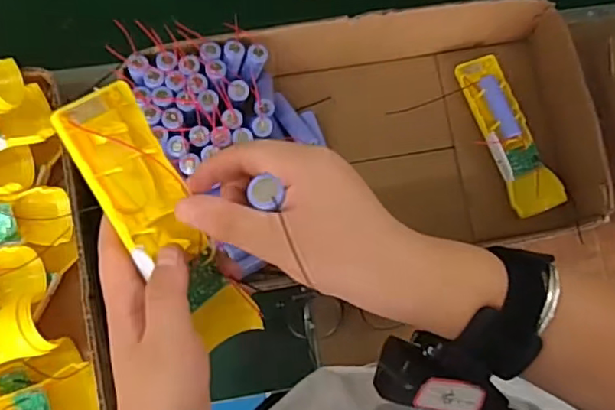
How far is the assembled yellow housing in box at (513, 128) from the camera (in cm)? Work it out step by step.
Edges: (478, 57), (546, 213)
True size ~ 16.6 cm
Size in pixels = sqrt((546 - 478)**2 + (213 - 57)**2) = 170 px
Focal length ~ 580 px
Depth = focal length * true size / size in pixels = 580 * 16.6 / 170 = 56.6 cm
